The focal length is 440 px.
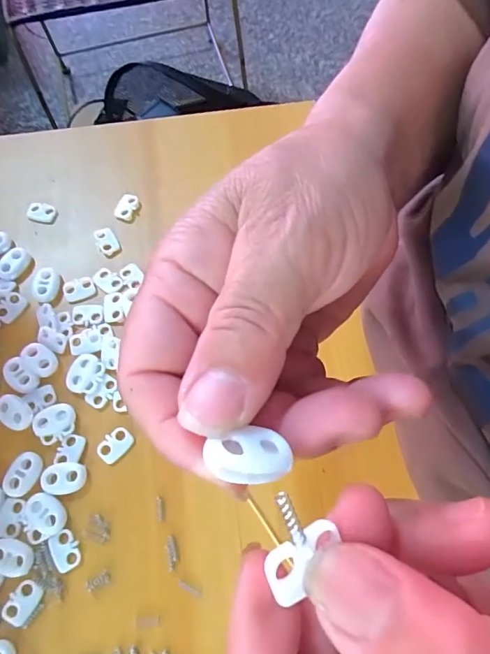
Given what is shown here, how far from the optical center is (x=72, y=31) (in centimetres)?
118.6

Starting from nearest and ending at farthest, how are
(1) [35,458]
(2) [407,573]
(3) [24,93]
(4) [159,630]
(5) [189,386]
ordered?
(2) [407,573], (5) [189,386], (4) [159,630], (1) [35,458], (3) [24,93]

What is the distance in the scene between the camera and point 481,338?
16.3cm

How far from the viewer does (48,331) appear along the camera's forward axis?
0.827 feet

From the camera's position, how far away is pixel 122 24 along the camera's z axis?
1204mm

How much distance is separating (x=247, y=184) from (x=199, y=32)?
49.41 inches

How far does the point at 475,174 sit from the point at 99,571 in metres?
0.240

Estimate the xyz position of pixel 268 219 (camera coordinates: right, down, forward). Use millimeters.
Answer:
(6, -28, 117)

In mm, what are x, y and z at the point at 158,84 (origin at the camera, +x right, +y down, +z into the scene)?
(-126, -352, 639)

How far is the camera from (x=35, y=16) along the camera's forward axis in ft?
2.318

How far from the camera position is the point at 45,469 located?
22.5cm

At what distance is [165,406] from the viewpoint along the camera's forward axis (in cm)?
11.3

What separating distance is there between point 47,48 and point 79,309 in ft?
3.824

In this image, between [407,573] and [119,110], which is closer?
[407,573]

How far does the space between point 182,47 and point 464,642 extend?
1.313 meters

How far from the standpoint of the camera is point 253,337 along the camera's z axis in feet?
0.355

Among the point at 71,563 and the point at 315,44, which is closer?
the point at 71,563

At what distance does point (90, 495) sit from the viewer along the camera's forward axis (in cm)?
22.3

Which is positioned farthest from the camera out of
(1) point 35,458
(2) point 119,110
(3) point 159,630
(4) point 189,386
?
(2) point 119,110

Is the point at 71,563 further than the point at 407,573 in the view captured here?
Yes

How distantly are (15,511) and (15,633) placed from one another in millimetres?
53

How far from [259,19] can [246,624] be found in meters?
1.395

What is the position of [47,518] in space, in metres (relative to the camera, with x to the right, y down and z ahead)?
(-0.097, 0.093, 0.215)
